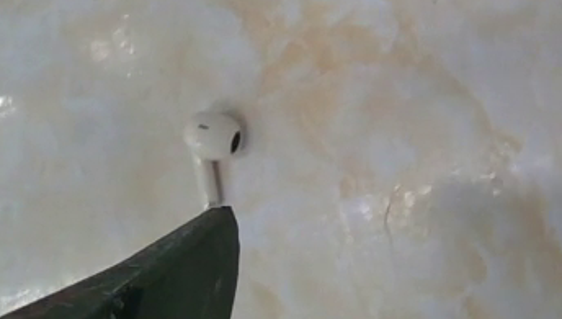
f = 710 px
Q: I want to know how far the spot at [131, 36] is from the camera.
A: Approx. 264 mm.
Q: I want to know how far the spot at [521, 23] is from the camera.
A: Approx. 192 mm.
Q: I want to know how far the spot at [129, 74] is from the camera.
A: Approx. 264 mm.
